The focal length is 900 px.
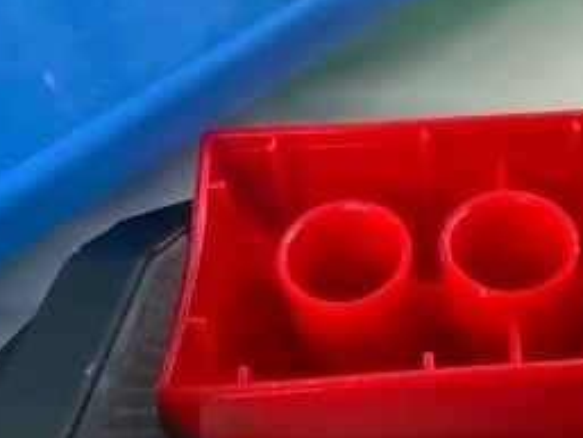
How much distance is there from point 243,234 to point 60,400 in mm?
29

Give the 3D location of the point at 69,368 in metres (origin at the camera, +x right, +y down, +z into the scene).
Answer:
(-0.016, 0.011, 0.069)

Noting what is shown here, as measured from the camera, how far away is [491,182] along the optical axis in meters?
0.086

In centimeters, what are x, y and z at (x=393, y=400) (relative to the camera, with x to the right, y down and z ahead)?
(0.8, 1.4, 7.2)

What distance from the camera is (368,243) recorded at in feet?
0.279

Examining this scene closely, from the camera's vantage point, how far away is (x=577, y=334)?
0.274 ft

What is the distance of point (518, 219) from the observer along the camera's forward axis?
8.1 centimetres

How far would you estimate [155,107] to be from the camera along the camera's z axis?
87mm

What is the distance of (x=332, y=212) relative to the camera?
0.082 metres

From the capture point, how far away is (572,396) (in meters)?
0.070

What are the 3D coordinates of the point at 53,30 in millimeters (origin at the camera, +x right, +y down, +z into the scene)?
(-21, -17, 83)

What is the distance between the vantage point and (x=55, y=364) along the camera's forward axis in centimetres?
6.9

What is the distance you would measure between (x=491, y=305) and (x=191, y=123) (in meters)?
0.035

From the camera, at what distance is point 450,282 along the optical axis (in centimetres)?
7.9
